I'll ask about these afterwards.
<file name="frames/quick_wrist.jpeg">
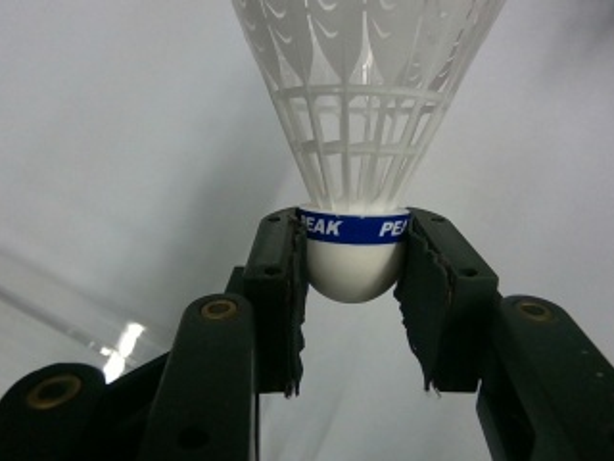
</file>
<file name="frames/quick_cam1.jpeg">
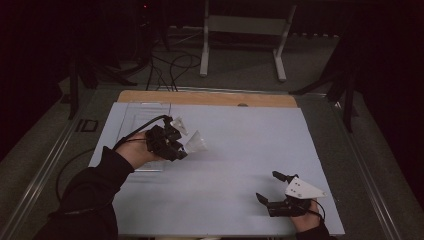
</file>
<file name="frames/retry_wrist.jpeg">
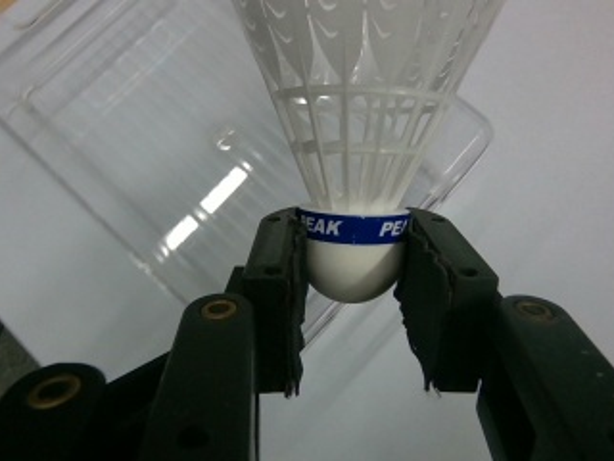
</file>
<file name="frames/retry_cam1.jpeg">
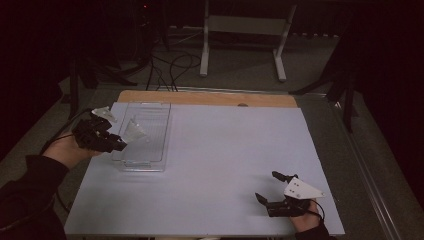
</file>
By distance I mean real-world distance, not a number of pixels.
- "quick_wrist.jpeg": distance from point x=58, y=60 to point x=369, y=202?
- 28.4 cm
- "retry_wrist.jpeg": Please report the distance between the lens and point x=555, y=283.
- 25.4 cm
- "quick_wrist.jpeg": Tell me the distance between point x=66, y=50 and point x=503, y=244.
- 31.2 cm
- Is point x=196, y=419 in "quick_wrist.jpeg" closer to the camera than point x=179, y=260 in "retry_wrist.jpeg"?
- yes
